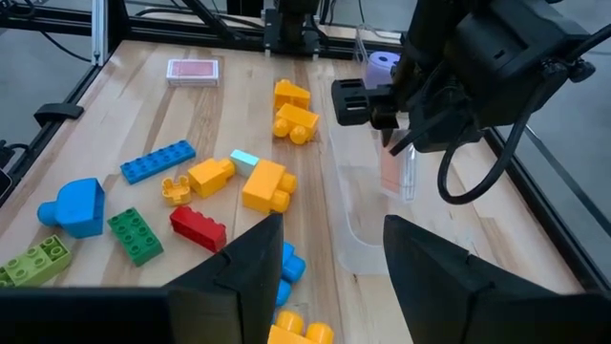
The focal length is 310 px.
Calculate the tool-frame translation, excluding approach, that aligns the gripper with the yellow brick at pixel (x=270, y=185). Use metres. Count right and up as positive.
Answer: [-0.056, -0.101]
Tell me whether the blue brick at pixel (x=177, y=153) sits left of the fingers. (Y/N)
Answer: Y
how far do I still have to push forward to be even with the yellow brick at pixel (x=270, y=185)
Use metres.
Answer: 0.278
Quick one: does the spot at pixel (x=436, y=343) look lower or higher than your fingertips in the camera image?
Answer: lower
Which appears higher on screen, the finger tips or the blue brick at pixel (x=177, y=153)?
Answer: the blue brick at pixel (x=177, y=153)
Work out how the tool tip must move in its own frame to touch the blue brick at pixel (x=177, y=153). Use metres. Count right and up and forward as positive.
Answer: [-0.197, -0.074, 0.334]
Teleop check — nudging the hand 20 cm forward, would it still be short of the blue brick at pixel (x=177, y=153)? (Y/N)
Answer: Y
